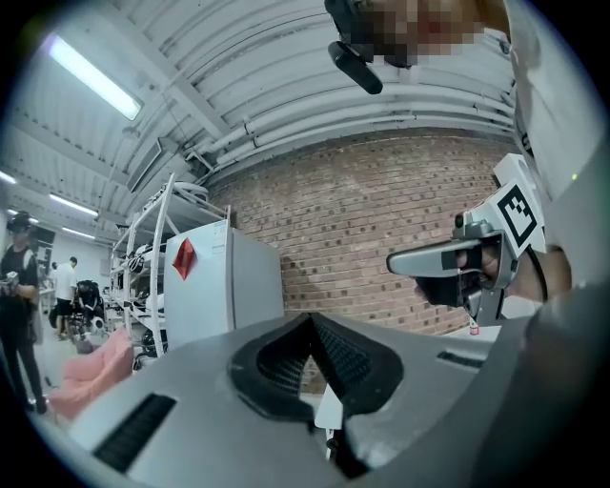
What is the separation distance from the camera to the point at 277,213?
121.8 cm

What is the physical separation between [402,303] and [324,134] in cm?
161.2

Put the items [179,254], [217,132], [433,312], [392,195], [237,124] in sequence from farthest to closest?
1. [237,124]
2. [217,132]
3. [392,195]
4. [433,312]
5. [179,254]

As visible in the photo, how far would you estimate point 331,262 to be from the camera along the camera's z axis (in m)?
1.005

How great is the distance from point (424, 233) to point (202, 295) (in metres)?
1.347

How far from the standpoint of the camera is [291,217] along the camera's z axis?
3.843 feet

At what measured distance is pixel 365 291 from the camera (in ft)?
2.944

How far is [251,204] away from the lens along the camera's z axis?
4.370 feet

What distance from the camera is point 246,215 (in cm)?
131.6

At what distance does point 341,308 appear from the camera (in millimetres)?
915

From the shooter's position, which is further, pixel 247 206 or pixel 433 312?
pixel 247 206

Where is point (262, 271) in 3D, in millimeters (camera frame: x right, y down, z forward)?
(-241, 158, 773)

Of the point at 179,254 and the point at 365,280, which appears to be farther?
the point at 365,280

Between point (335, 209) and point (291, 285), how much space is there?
66.9 cm

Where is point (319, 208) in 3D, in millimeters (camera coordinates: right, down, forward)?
(110, -274, 1119)

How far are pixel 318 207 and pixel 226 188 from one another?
1.166 metres

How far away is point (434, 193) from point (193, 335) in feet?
5.765

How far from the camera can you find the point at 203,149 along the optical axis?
115.4 centimetres

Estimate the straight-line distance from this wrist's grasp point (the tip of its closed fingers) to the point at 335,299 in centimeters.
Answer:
91.8

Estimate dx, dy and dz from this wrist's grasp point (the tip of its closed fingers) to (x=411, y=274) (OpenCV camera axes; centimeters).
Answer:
(10.0, -2.1, 1.7)

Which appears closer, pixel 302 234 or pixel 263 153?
pixel 302 234

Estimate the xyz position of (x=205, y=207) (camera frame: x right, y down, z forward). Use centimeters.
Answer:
(-86.2, -30.5, 107.3)

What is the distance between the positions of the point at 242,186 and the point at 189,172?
78.9 centimetres

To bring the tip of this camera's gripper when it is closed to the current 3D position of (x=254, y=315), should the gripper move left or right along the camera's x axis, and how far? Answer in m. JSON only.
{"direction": "left", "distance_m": 0.254}

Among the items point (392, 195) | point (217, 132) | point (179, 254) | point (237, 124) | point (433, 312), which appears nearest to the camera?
point (179, 254)

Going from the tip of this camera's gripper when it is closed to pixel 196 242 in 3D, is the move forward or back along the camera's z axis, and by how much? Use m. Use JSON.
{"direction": "forward", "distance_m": 0.449}

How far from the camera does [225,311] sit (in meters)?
0.460
